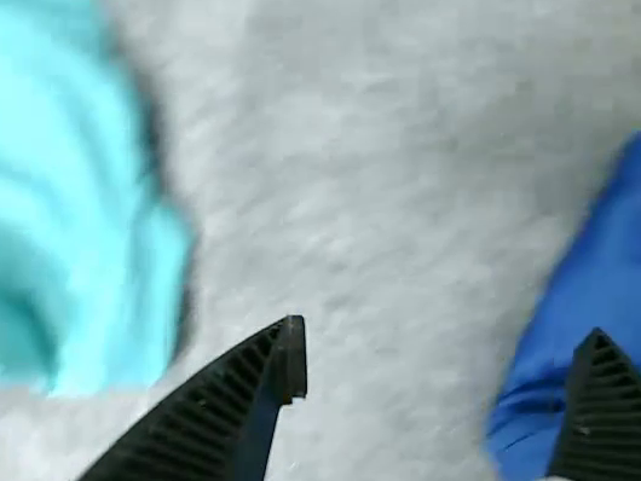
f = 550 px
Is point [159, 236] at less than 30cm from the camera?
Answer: yes
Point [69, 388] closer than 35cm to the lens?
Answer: yes
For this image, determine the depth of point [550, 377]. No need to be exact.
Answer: 18cm
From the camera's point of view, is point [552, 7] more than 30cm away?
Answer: no
